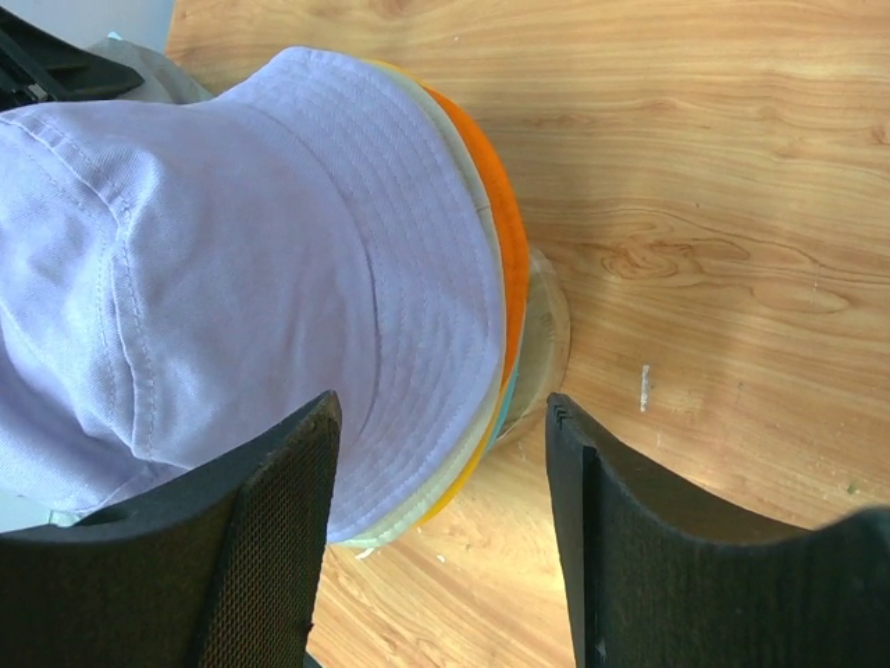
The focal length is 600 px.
Would at least one of these be false in the camera view: 'the hat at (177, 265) is right of the gripper', 'the gripper is left of the hat'?

Yes.

From the camera's perspective, if the gripper moves sideways to knock the hat aside, is the gripper side farthest from the hat its right or left?

Right.

If objects in the photo were listed from top to bottom, which of the brim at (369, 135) or the hat would come earlier?

The brim.

For a loop over y counting down from height-1 in top-left-origin pixel coordinates, which is reached first, the hat or the brim?

The hat.

